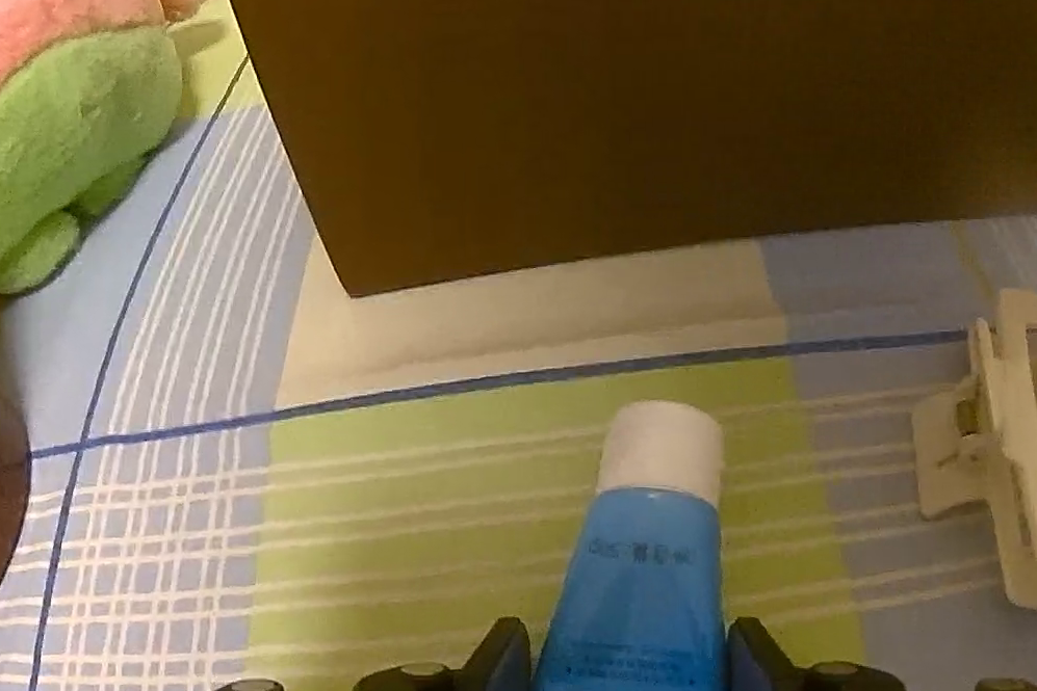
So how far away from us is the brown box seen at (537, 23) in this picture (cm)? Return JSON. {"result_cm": 15.5}
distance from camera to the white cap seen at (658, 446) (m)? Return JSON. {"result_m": 0.158}
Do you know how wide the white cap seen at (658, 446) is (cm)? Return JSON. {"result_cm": 2.5}
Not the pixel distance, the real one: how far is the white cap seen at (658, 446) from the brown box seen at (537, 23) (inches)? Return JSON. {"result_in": 3.9}
